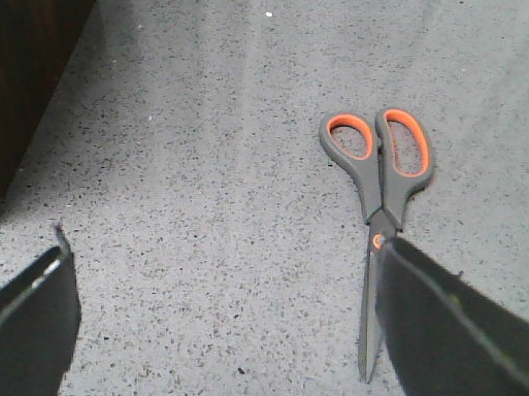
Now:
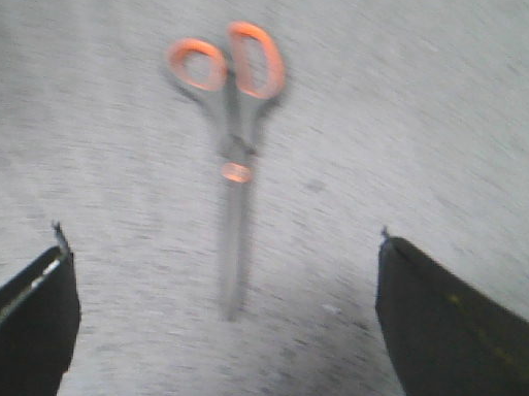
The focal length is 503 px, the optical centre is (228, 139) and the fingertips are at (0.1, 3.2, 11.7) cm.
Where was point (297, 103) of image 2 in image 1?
[443, 193]
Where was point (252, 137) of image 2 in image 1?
[400, 216]
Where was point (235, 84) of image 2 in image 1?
[384, 161]
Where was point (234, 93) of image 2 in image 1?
[383, 169]
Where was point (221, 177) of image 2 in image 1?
[365, 245]
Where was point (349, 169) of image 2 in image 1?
[492, 267]
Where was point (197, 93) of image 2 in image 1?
[349, 162]
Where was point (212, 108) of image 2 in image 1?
[362, 180]
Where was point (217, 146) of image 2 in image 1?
[364, 216]
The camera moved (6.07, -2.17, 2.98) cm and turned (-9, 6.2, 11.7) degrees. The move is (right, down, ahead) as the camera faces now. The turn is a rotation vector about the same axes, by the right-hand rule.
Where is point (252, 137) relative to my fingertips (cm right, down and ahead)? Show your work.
Match in image 1: (400, 216)
Lens distortion: small
With the camera's turn undone = (400, 216) rotated by (9, -6.2, -11.7) degrees = (344, 106)
Shift in x = 344 − 252 = 92 px
Pixels from centre = 344 − 228 = 116 px
Depth = (focal length × move right − pixels from centre × move ahead) ÷ shift = (503 × 6.07 − 116 × 2.98) ÷ 92 = (3053.21 − 345.68) ÷ 92 = 2707.53 ÷ 92 = 29.4 cm
Right of the camera = (x − centre x) × depth ÷ focal length = (252 − 228) × 29.4 ÷ 503 = 1.4 cm
Down from the camera = (y − centre y) × depth ÷ focal length = (137 − 139) × 29.4 ÷ 503 = -0.1 cm
Offset = (right, down, depth) − fingertips = (1.4, -0.1, 29.4) − (0.1, 3.2, 11.7) = (1.3, -3.3, 17.7) cm
If I closed now, would that point be between the fingertips? no
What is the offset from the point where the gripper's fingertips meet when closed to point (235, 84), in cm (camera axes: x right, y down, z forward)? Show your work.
Match in image 1: (384, 161)
Lens distortion: small
With the camera's turn undone = (384, 161) rotated by (9, -6.2, -11.7) degrees = (321, 56)
Shift in x = 321 − 235 = 86 px
Pixels from centre = 321 − 228 = 93 px
Depth = (focal length × move right − pixels from centre × move ahead) ÷ shift = (503 × 6.07 − 93 × 2.98) ÷ 86 = (3053.21 − 277.14) ÷ 86 = 2776.07 ÷ 86 = 32.3 cm
Right of the camera = (x − centre x) × depth ÷ focal length = (235 − 228) × 32.3 ÷ 503 = 0.4 cm
Down from the camera = (y − centre y) × depth ÷ focal length = (84 − 139) × 32.3 ÷ 503 = -3.5 cm
Offset = (right, down, depth) − fingertips = (0.4, -3.5, 32.3) − (0.1, 3.2, 11.7) = (0.3, -6.7, 20.6) cm
If I closed now, would that point be between the fingertips? no
